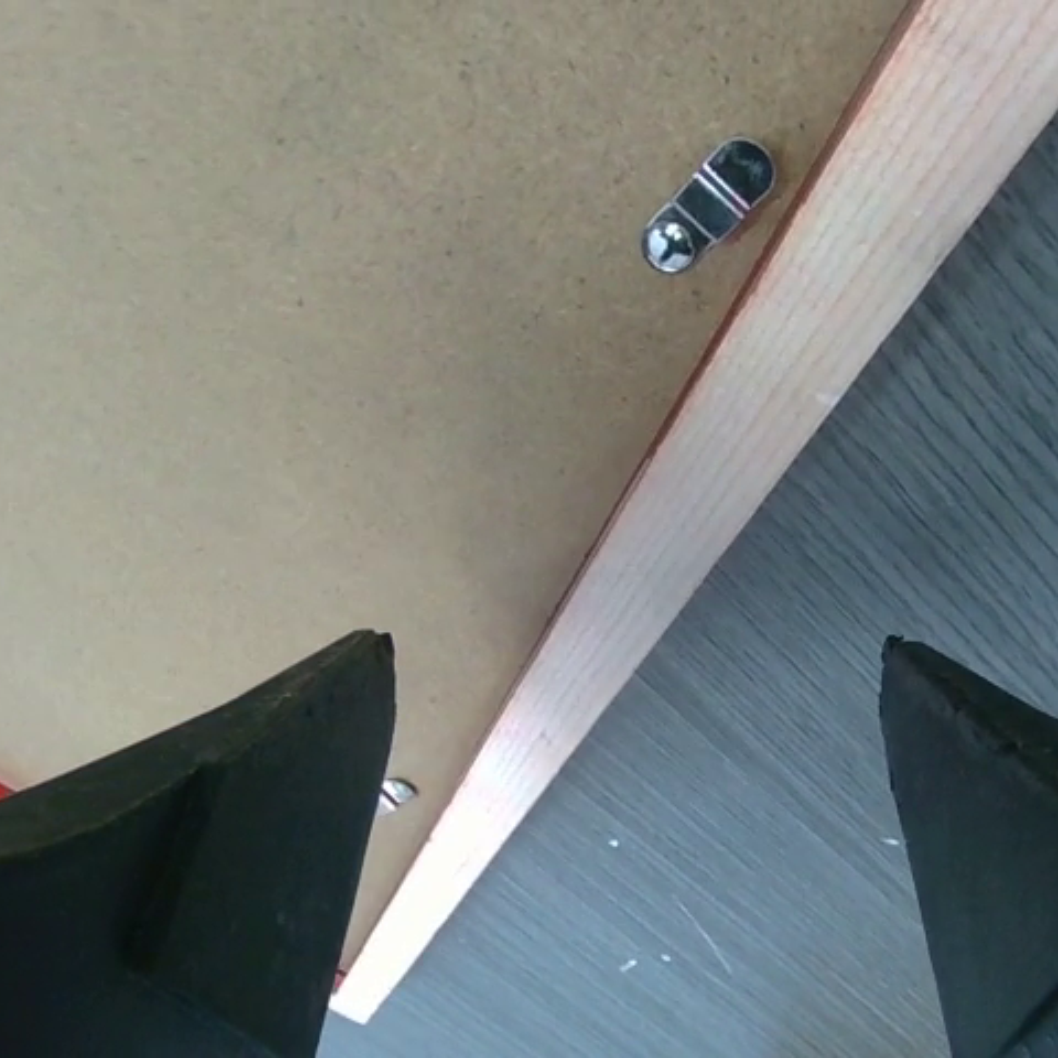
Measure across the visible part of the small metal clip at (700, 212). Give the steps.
Actual size ≈ 2.0 cm
Edges: (651, 262), (764, 150)
Apparent size = √((764 - 651)² + (262 - 150)²) = 159 px
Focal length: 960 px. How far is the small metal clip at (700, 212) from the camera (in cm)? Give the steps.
Depth = focal length × actual size / apparent size = 960 × 2.0 / 159 = 12.1 cm
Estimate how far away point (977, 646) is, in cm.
16.0
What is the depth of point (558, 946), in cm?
29.6
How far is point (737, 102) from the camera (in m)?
0.114
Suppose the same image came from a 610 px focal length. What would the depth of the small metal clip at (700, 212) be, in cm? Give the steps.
Depth = focal length × actual size / apparent size = 610 × 2.0 / 159 = 7.7 cm
